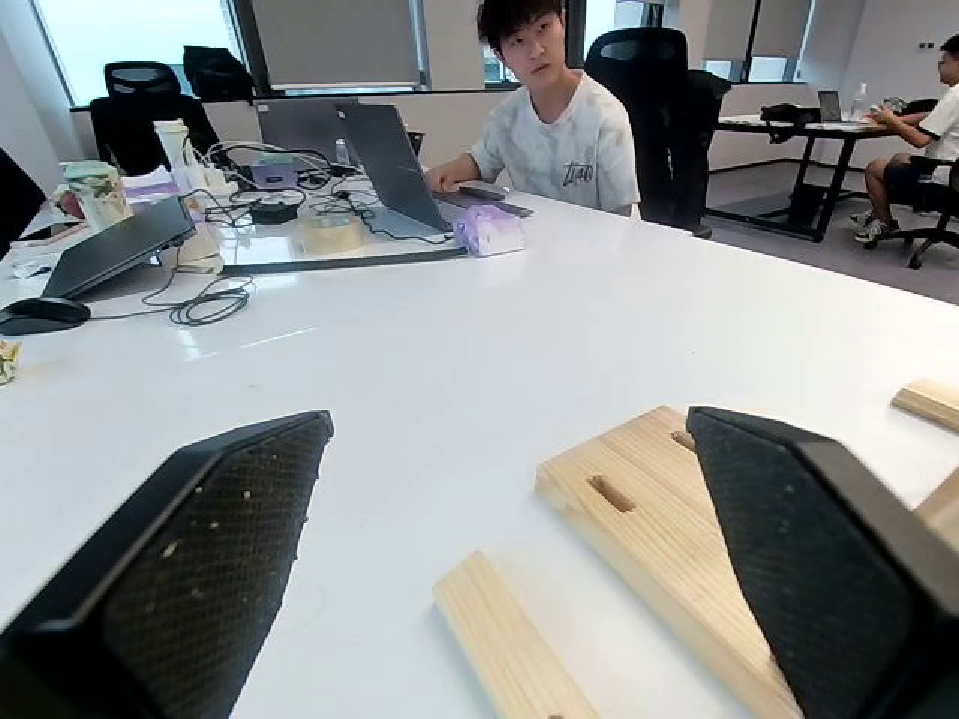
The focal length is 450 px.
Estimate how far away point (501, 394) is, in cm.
43.9
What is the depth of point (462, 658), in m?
0.239
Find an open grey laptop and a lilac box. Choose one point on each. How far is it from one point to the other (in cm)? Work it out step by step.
Open grey laptop: pixel (393, 158), depth ≈ 89.4 cm
Lilac box: pixel (487, 228), depth ≈ 77.0 cm
Gap in the image plane ≈ 26.2 cm
Depth gap = 89.4 - 77.0 = 12.4 cm
Straight-line distance = √(gap in the image plane² + depth gap²) = √(26.2² + 12.4²) = 29.0 cm
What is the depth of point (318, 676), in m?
0.232
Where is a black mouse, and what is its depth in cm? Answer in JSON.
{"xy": [38, 313], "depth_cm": 55.9}
